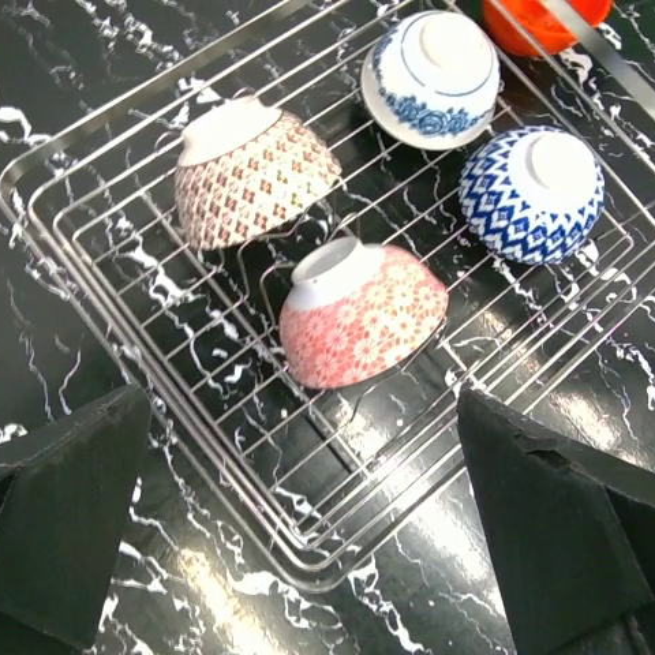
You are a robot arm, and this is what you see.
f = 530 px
Relative position in the image: is the blue-and-white floral bowl located at (433, 74) right or left of the dish rack located at (319, 474)?
right
Please indicate whether the robot's gripper is to the left or right of the pink-red flower-patterned bowl located at (362, 303) in the image.
left
What vertical direction in the picture is the dish rack located at (319, 474) from the blue-and-white floral bowl located at (433, 74), up or down?
down
If the pink-red flower-patterned bowl located at (362, 303) is your reference, is the dish rack located at (319, 474) up or down in this image?
down
Looking at this image, if the gripper moves 30cm forward, will the fingertips travel beyond the pink-red flower-patterned bowl located at (362, 303)?
yes
